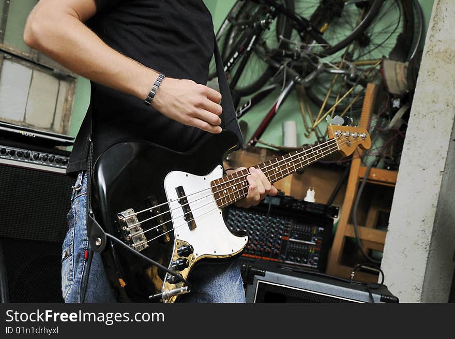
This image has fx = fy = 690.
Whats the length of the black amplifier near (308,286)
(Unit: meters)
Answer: ~0.516 meters
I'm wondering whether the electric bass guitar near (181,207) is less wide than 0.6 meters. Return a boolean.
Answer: True
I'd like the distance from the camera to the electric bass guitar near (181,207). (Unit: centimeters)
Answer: ~178.6 centimeters
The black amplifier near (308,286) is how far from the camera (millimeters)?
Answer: ~2331 millimeters
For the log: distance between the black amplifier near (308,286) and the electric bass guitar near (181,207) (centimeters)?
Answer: ~73.4 centimeters
